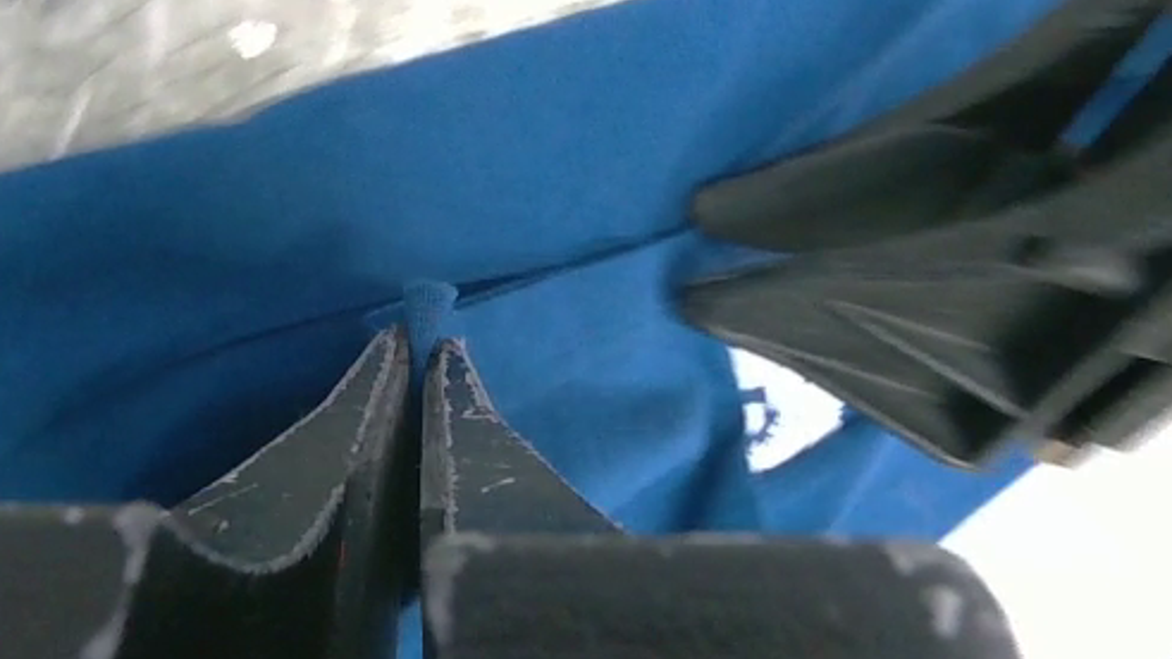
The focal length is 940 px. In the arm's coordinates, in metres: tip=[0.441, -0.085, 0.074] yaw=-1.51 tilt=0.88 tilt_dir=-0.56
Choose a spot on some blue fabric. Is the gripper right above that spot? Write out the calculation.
Blue fabric: at (103, 323)
Where the gripper would land: (291, 290)
Offset right in the picture ≈ -0.037 m
Offset up in the picture ≈ -0.001 m
Picture right, in the arm's axes = (cos(yaw), sin(yaw)) = (cos(-1.51), sin(-1.51)) = (0.061, -0.998)
Picture up, in the arm's axes = (-sin(yaw), cos(yaw)) = (0.998, 0.061)
Move = offset right × picture right + offset up × picture up = -0.037 × (0.061, -0.998) + (-0.001) × (0.998, 0.061) = (-0.003, 0.037) m
New position = tip + move = (0.441, -0.085) + (-0.003, 0.037) = (0.438, -0.048) m
Length of the move = √((-0.003)² + 0.037²) = 0.037 m
Lined up (within 0.02 m)? 0.037 ≥ 0.02, so no
